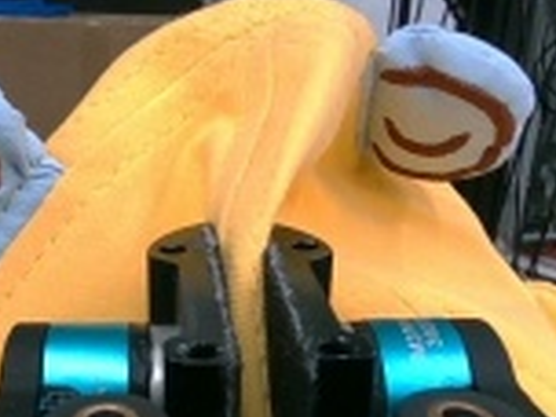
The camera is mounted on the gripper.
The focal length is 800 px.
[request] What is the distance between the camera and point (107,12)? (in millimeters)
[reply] 1828 mm
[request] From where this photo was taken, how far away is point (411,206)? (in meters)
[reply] 0.186 m
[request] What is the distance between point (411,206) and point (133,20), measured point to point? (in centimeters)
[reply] 166.8 cm
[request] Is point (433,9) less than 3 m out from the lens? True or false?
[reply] true
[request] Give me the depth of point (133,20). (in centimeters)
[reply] 176.1 cm
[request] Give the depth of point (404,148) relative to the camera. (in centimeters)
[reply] 17.6 cm
